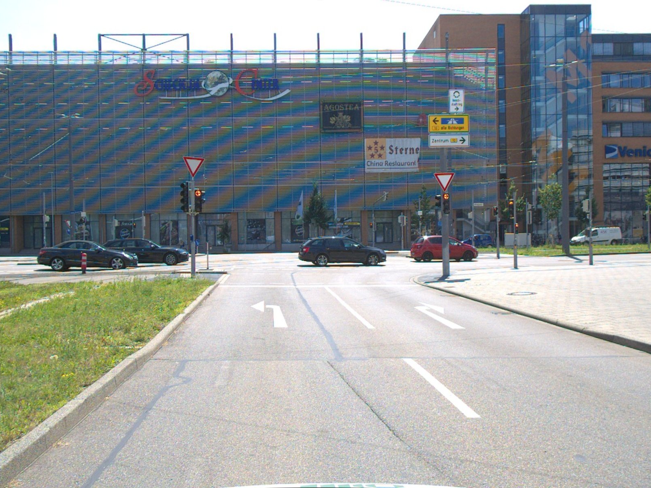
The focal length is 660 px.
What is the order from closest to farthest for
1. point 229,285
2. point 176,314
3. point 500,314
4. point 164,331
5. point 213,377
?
1. point 213,377
2. point 164,331
3. point 176,314
4. point 500,314
5. point 229,285

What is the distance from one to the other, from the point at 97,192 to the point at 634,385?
7912 cm

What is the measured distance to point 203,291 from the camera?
1817 cm

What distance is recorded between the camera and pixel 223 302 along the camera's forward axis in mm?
16149

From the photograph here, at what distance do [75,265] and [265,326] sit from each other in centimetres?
2248

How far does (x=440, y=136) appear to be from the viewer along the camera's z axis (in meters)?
26.4

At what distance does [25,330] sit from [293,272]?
63.9ft

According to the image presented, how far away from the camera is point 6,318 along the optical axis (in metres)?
11.8

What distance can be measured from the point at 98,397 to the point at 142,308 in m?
7.61

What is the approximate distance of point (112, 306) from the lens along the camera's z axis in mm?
13547

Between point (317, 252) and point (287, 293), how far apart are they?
14.6 meters

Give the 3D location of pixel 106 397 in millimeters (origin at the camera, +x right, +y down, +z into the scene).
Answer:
(-2113, 1410, 6332)

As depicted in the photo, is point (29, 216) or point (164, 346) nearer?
point (164, 346)

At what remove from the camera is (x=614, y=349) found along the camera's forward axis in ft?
31.6

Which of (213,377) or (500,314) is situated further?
(500,314)

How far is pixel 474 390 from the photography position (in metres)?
6.90

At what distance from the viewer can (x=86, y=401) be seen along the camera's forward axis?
579cm

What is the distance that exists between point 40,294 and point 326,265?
19.5m

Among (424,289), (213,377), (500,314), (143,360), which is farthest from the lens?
(424,289)

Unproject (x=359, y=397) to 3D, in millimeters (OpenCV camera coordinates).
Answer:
(339, 1452, 6542)

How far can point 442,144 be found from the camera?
2649cm

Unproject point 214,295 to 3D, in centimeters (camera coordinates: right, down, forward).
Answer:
(-304, 135, 1788)

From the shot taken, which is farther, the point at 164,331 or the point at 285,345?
the point at 164,331
